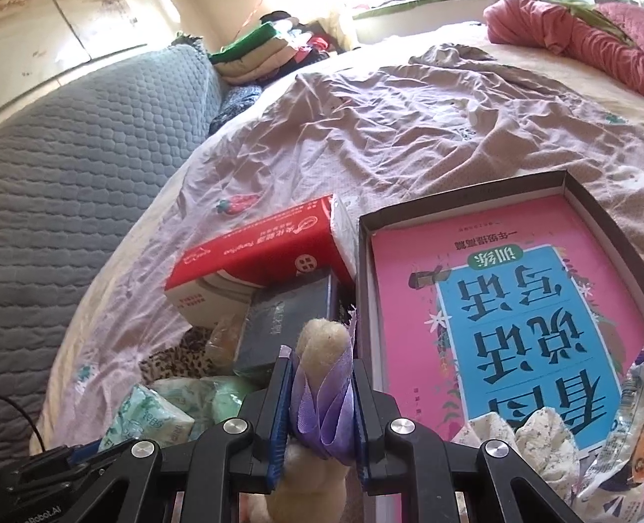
For the log: distance between the surface at (394, 174) and the pink-and-blue book @ (503, 325)? Reply in plain English.
Answer:
Looks like 25.7 centimeters.
how far away is the floral cloth @ (543, 430) from the camera in this shot
Reply in plain English.
Answer:
Its depth is about 10.7 centimeters.
Which is further off, the surface at (560, 164) or the pink-and-blue book @ (503, 325)? Reply in plain English.
Answer:
The surface at (560, 164), it's more distant.
Between the surface at (394, 174) and the surface at (333, 162), what's closest to the camera? Reply in plain English.
Answer:
The surface at (394, 174), I think.
Which of the two, the surface at (431, 138) or the surface at (324, 377), is further from the camera? Reply in plain English.
Answer:
I think the surface at (431, 138).
